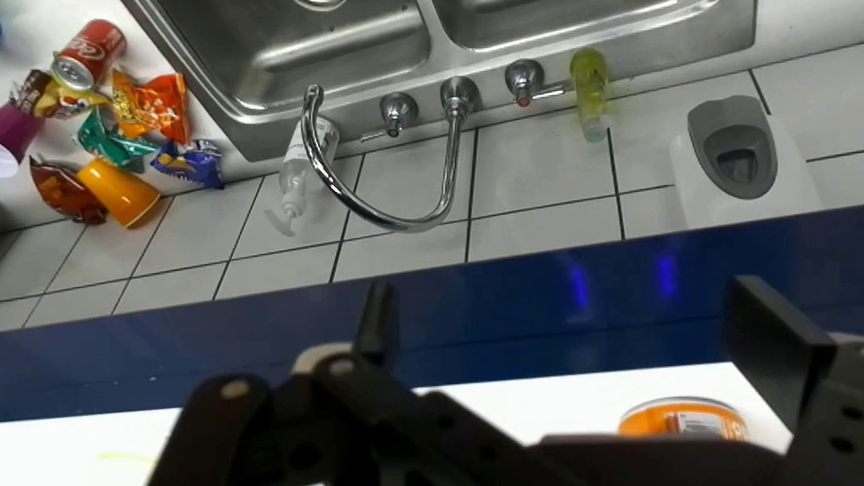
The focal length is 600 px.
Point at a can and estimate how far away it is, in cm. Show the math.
Location: (82, 62)
Endpoints: (63, 83), (118, 28)
Apparent size = √((118 - 63)² + (83 - 28)²) = 78 px
Real size ≈ 11.6 cm
Depth = focal length × real size / apparent size = 600 × 11.6 / 78 = 89.2 cm
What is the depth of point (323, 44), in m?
1.012
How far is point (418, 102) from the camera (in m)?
0.953
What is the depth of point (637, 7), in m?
0.834
